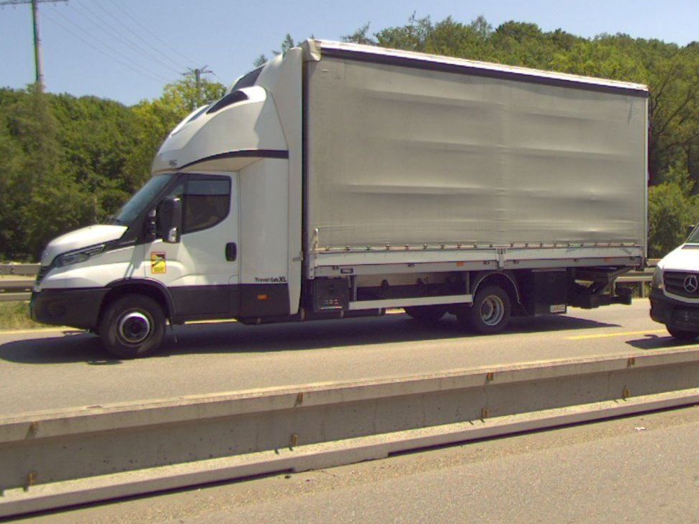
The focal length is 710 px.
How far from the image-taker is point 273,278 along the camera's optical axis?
9.18 metres

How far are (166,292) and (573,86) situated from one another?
679cm

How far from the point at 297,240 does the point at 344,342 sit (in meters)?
1.42

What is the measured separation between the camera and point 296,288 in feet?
30.6

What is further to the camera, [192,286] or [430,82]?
[430,82]

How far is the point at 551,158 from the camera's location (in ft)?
35.2

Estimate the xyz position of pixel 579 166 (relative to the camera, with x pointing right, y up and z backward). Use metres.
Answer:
(3.65, 1.45, -10.99)

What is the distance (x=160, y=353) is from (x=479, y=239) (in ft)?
15.1

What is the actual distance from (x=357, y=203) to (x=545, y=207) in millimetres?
3167

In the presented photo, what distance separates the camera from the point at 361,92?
924 centimetres

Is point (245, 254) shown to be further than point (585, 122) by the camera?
No

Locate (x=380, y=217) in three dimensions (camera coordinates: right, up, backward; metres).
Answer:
(0.42, 0.57, -9.41)

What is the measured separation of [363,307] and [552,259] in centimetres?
319

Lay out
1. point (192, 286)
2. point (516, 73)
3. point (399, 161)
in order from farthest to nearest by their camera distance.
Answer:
point (516, 73)
point (399, 161)
point (192, 286)

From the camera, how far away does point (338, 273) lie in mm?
9365

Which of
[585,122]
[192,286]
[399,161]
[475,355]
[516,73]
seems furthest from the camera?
[585,122]

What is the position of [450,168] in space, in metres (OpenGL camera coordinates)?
(1.43, 1.26, -9.86)

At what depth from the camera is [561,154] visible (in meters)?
10.8

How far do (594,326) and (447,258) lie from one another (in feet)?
9.18

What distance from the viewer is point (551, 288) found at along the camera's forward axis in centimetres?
1130

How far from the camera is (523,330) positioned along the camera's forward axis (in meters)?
10.3

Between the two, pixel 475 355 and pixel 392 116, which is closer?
pixel 475 355

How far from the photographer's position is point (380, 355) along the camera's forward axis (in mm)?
8292
